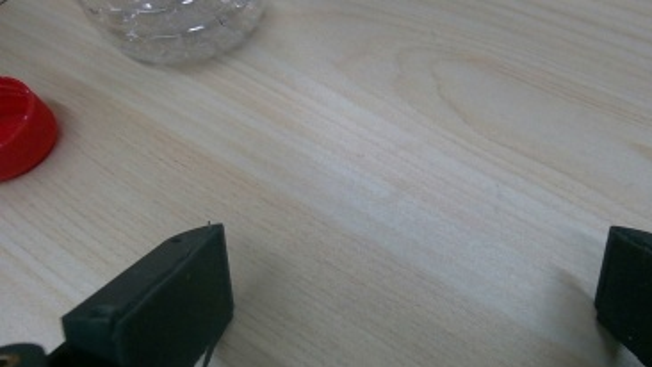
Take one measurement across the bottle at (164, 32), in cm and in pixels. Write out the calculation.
True span ≈ 5.0 cm
Endpoints: (102, 32), (250, 32)
Apparent span = 250 − 102 = 148 px
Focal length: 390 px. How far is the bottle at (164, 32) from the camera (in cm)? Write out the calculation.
Distance = focal length × true span ÷ apparent span = 390 × 5.0 ÷ 148 = 13.2 cm
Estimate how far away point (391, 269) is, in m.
0.101
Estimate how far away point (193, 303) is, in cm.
6.8
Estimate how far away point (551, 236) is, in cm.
10.6
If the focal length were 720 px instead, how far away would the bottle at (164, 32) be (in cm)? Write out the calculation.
Distance = focal length × true span ÷ apparent span = 720 × 5.0 ÷ 148 = 24.3 cm
